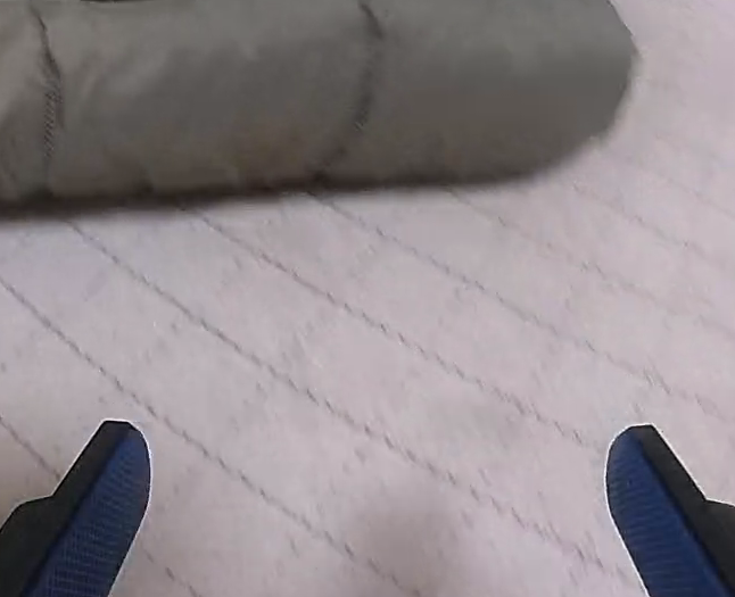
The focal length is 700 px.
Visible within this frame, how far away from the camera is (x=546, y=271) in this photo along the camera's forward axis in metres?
0.241

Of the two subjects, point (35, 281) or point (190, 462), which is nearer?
point (190, 462)

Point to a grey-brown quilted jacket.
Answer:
[95, 3]

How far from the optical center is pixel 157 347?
20.7cm

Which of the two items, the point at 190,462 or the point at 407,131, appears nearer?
the point at 190,462

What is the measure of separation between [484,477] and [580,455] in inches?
1.24

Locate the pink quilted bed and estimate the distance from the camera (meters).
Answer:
(390, 367), 0.212 meters

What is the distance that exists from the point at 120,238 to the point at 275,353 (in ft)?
0.233

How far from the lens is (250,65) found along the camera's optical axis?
19.8 centimetres

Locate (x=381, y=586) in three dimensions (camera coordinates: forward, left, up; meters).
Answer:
(0.172, -0.003, -0.076)

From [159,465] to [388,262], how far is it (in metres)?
0.102

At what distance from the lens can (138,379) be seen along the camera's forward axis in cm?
20.0

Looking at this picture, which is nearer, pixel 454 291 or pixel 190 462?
pixel 190 462

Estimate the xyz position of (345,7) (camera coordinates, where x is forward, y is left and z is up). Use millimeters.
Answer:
(198, 7, 88)

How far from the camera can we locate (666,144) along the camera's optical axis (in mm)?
292

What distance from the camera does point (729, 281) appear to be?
0.246 m

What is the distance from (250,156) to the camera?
0.222m

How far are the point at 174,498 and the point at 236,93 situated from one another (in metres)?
0.120

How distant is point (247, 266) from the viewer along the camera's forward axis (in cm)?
23.0
